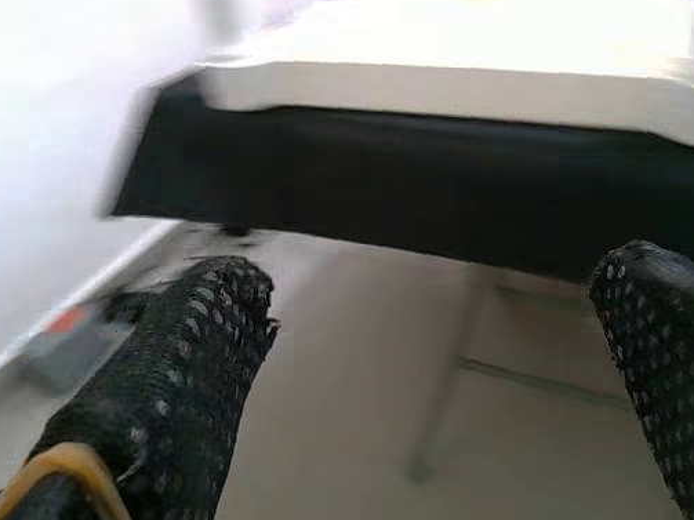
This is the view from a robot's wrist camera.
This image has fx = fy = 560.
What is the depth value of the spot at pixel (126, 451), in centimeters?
6.1
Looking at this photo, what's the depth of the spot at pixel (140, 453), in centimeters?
6.2
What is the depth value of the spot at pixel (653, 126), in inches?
12.0
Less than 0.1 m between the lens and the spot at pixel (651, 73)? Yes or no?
no
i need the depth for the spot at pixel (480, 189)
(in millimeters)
356
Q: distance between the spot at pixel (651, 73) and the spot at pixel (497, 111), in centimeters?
8.9
